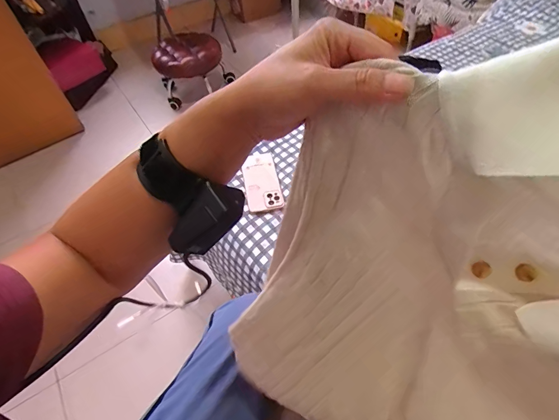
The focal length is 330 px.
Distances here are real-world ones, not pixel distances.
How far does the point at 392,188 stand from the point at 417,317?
0.376ft

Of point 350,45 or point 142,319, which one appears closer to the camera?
point 350,45

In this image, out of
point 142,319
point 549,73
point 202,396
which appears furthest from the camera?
point 142,319

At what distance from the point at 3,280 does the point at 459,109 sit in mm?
310

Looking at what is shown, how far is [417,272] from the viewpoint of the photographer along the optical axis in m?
0.265

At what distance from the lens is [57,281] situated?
26.0 centimetres

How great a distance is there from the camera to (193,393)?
0.481 metres

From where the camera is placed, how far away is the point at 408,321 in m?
0.284

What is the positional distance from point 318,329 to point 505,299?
0.166 meters

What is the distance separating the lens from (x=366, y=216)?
0.265 metres

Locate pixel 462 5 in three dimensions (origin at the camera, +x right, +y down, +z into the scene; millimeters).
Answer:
(735, -819, 1331)

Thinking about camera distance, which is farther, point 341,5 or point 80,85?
point 341,5

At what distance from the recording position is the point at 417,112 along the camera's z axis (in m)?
0.206

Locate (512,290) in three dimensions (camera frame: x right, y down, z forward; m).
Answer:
(0.166, 0.057, 0.236)

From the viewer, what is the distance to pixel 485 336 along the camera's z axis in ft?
0.800

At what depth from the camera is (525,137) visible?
0.587ft

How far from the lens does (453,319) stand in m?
0.258

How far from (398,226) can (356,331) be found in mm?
119

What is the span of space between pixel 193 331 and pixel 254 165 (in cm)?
36.1

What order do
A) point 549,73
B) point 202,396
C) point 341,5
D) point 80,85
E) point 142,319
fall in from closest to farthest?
point 549,73 → point 202,396 → point 142,319 → point 80,85 → point 341,5

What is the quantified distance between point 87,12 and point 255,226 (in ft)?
6.292

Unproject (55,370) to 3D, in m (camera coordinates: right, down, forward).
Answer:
(-0.328, 0.235, 0.494)

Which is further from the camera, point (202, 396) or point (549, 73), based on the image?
point (202, 396)
